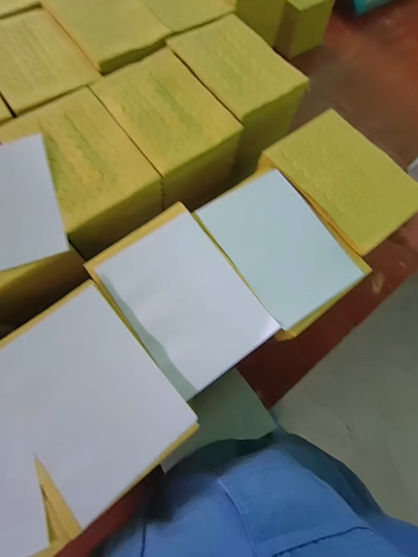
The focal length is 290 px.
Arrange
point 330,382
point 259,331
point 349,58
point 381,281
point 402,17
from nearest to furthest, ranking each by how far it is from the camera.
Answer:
point 259,331 < point 381,281 < point 349,58 < point 402,17 < point 330,382

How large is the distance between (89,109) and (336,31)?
758mm

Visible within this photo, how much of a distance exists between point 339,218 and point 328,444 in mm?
1315

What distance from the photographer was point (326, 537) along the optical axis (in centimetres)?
16.7

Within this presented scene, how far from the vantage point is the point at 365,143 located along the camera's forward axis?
35.2 centimetres

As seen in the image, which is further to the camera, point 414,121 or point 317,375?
point 317,375

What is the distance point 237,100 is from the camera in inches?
14.46

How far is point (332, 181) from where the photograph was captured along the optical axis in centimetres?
33.1

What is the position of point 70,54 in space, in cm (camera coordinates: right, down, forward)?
(-18.2, -29.4, 38.4)

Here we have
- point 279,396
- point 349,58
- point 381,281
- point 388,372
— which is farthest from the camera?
point 388,372

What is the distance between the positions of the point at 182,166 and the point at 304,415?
1366mm

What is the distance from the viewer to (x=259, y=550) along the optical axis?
159mm

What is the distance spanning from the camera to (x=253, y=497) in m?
0.184

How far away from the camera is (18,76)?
36.5 centimetres

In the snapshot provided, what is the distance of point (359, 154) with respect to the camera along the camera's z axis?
34.6cm

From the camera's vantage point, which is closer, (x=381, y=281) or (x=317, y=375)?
(x=381, y=281)

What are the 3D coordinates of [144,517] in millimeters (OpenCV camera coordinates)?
(-51, 190, 232)

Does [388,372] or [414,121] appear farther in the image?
[388,372]

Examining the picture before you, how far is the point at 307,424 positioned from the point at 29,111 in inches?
58.71

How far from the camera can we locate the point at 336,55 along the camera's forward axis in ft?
2.344

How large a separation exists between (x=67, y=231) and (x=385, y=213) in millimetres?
342

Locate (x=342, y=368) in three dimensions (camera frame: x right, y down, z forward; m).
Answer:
(0.570, 0.382, 1.244)

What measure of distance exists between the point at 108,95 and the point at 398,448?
4.587 ft
